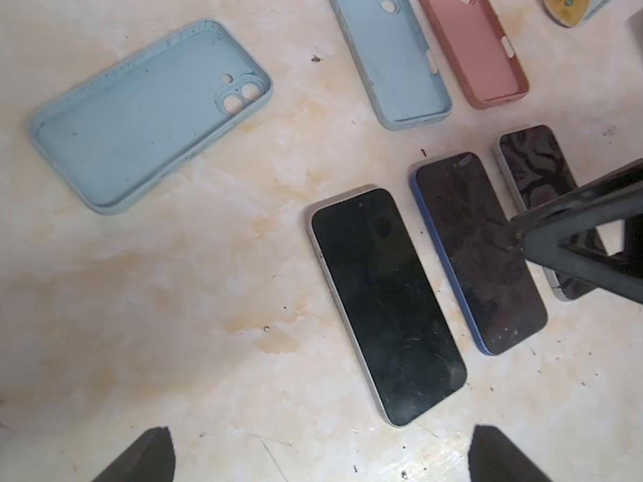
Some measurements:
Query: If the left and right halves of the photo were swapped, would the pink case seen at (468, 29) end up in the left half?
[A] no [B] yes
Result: B
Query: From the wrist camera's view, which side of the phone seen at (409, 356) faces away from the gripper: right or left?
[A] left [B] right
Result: B
